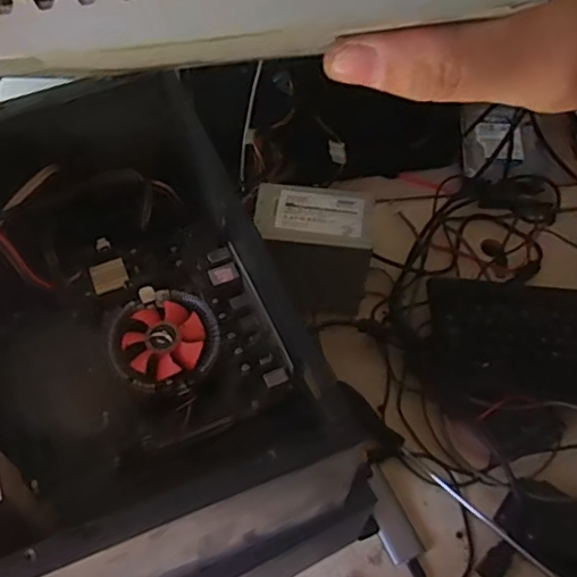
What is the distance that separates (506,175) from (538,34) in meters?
0.756

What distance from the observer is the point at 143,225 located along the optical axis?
65.2 centimetres

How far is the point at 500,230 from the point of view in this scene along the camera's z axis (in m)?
0.928

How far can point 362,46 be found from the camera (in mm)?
166

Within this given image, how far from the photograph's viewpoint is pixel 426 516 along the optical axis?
711mm

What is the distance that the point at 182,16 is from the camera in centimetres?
13.3

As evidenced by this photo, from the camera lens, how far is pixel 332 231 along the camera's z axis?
730 millimetres

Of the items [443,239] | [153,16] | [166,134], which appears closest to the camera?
[153,16]

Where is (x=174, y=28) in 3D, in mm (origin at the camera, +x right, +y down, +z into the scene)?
(-25, -56, 134)

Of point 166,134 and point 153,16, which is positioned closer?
point 153,16

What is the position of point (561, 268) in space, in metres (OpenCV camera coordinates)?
(0.364, -0.029, 0.907)

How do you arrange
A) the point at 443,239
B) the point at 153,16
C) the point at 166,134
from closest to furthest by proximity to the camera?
the point at 153,16
the point at 166,134
the point at 443,239

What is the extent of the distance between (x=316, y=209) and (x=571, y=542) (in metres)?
0.429

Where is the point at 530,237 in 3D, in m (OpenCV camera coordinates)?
(0.325, -0.071, 0.908)

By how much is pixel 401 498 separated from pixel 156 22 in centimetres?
67.0

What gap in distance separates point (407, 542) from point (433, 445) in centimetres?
11.2

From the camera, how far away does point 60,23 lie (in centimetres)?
13.2

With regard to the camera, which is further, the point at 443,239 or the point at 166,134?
the point at 443,239

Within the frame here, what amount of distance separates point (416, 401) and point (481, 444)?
83mm

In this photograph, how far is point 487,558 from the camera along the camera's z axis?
2.235 feet

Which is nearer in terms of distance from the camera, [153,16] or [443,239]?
[153,16]

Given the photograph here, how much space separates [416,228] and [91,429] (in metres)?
0.511

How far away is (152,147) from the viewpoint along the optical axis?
2.143 feet
